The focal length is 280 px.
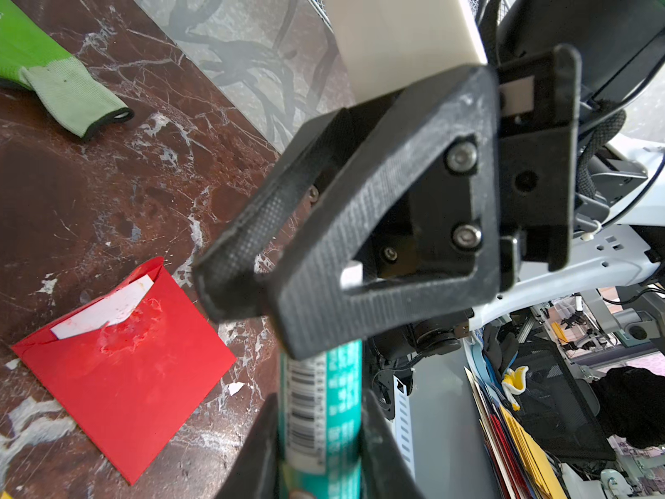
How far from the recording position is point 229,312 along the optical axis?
0.07 meters

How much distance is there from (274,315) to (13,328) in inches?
9.01

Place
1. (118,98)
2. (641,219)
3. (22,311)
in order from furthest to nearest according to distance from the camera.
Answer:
(118,98)
(641,219)
(22,311)

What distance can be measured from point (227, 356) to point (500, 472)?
21.64 inches

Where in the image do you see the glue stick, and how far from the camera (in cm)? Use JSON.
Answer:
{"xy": [320, 405], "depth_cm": 6.3}

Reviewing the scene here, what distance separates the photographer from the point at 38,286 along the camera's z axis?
186 millimetres

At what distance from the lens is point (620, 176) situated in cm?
19.3

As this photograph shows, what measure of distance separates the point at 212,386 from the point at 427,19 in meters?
0.27

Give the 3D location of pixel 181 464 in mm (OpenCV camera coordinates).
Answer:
(-110, 146, 199)

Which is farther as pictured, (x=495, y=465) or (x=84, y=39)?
(x=495, y=465)

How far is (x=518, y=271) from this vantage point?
9.5 cm

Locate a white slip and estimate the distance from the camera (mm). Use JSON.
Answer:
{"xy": [103, 312], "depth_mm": 202}

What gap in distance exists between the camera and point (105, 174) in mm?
260

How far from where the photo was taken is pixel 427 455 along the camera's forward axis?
0.42 metres

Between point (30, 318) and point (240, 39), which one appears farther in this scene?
point (240, 39)

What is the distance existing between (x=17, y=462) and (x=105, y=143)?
253 mm

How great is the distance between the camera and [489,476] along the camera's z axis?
525 millimetres

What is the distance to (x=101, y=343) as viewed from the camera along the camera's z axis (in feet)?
0.63

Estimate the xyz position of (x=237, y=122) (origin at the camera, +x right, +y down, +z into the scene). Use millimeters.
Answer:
(-166, -208, 481)
